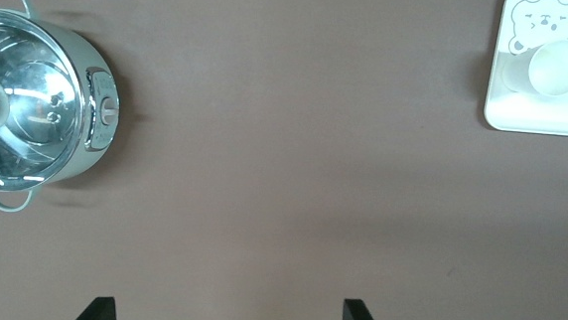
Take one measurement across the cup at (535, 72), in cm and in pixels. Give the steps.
Actual size ≈ 6.1 cm
Endpoints: (535, 48), (535, 93)
Apparent size = 93 - 48 = 45 px
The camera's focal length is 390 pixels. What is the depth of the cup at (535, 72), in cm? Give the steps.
Depth = focal length · actual size / apparent size = 390 · 6.1 / 45 = 52.9 cm
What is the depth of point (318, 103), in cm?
62.7
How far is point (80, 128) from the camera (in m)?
0.52
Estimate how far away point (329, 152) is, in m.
0.64
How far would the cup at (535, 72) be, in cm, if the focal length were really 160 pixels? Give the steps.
Depth = focal length · actual size / apparent size = 160 · 6.1 / 45 = 21.7 cm
